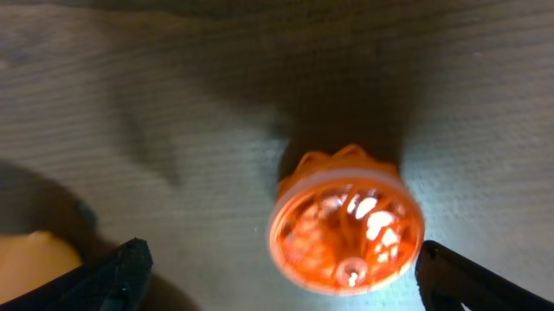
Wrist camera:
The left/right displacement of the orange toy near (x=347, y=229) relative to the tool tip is 0.022 m right.
